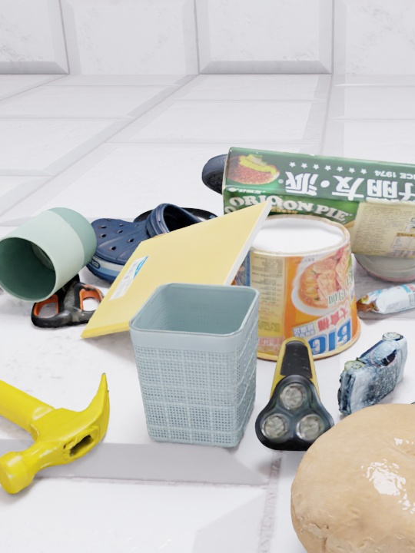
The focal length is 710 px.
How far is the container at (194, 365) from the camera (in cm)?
58.6
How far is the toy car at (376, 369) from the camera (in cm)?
63.1
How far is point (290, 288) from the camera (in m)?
0.689
